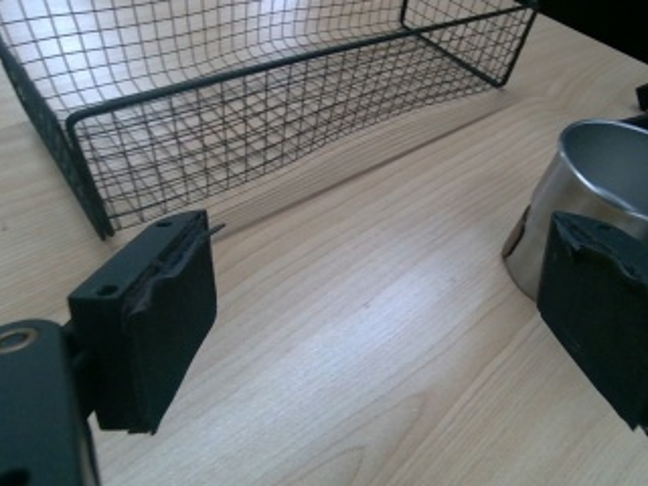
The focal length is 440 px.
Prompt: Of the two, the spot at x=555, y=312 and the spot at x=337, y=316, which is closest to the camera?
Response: It looks like the spot at x=555, y=312 is nearer.

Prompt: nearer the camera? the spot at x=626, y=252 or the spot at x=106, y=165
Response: The spot at x=626, y=252 is the nearer one.

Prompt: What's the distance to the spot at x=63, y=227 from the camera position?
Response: The camera is 25.3cm from the spot at x=63, y=227.

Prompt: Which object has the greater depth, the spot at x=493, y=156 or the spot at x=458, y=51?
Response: Looks like the spot at x=458, y=51.

